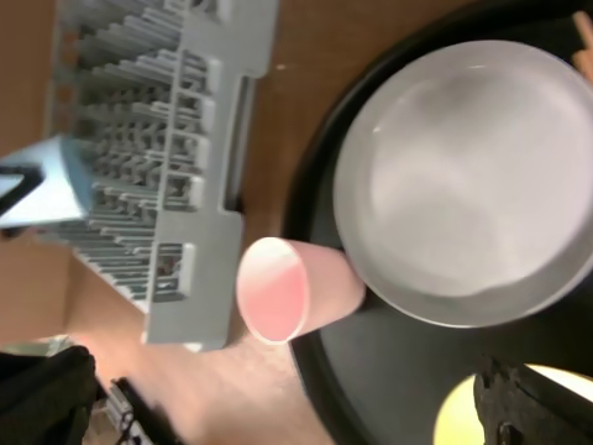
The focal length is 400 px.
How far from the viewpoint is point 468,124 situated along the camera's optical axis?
281 millimetres

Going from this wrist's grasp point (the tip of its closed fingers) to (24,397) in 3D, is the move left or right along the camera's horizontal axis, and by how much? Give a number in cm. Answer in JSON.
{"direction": "left", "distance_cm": 4.5}

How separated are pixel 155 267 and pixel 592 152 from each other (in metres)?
0.361

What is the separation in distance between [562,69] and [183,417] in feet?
1.832

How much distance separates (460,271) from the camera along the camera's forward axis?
11.13 inches

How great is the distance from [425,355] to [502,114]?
17.7cm

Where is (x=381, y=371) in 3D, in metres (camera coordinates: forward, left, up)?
(0.325, -0.068, -0.120)

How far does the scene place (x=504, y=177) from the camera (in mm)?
264

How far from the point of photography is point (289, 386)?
0.400 m

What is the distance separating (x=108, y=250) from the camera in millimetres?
654

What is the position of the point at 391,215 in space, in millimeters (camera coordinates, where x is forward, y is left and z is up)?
(321, -75, 5)

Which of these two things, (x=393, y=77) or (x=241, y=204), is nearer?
(x=393, y=77)

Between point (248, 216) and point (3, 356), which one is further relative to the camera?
point (3, 356)

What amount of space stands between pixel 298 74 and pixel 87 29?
0.518 m

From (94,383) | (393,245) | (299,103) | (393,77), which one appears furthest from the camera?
(299,103)

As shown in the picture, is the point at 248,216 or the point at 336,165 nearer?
the point at 336,165

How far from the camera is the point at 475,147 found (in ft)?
0.911

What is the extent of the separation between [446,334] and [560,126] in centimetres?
15.3

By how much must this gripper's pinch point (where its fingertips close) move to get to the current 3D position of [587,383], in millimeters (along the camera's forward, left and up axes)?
(101, -143, -43)

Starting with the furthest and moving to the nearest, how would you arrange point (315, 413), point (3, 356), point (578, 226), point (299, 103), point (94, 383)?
point (3, 356) → point (299, 103) → point (315, 413) → point (578, 226) → point (94, 383)

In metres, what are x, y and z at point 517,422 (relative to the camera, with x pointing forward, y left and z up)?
(0.080, -0.044, -0.040)

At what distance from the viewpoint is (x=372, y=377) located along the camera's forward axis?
0.331 meters

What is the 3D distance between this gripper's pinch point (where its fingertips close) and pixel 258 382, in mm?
367

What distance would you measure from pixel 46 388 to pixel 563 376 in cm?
22.7

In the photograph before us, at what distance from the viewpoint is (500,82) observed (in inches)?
10.45

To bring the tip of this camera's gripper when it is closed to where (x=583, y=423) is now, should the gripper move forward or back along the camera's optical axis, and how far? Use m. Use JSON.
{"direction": "back", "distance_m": 0.031}

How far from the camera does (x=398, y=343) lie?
0.315 meters
